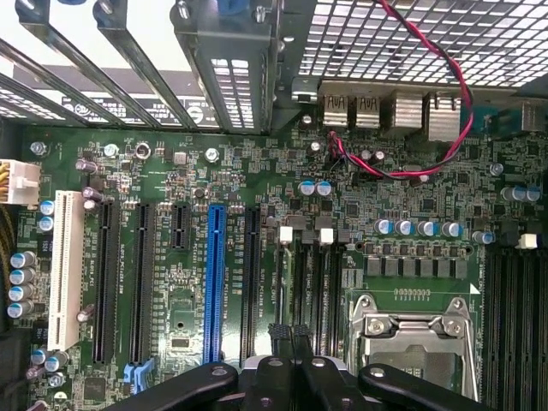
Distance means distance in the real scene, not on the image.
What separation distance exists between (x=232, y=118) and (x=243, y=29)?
0.082 meters

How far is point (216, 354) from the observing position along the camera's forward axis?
18.9 centimetres

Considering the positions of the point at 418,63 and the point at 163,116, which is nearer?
the point at 418,63

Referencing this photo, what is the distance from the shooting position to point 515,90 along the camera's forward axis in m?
0.168

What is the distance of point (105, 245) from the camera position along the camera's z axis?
18.9 cm

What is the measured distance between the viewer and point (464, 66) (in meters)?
0.146

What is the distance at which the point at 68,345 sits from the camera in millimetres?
181

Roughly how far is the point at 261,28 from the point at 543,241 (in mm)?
194

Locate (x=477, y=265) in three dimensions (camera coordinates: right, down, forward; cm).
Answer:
(12.3, 3.4, 20.1)

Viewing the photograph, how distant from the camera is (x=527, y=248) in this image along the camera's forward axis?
0.621 ft

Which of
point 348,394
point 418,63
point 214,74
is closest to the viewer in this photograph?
point 348,394

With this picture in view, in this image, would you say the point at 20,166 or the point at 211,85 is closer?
the point at 211,85

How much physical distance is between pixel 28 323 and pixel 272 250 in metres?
0.145

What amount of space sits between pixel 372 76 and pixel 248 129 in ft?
0.232

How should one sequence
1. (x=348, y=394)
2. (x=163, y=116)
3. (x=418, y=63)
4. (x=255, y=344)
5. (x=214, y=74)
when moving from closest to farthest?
1. (x=348, y=394)
2. (x=214, y=74)
3. (x=418, y=63)
4. (x=163, y=116)
5. (x=255, y=344)

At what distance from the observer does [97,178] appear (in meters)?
0.194

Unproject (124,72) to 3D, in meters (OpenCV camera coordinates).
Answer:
(-0.053, -0.049, 0.120)

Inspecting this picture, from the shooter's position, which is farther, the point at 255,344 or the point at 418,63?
the point at 255,344

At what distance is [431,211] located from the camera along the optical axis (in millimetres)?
201

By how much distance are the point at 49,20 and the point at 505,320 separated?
25.5 cm

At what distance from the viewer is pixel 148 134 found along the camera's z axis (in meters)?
0.196

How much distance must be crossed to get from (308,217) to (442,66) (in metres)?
0.101

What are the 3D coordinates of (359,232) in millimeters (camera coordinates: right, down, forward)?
(51, 14, 199)
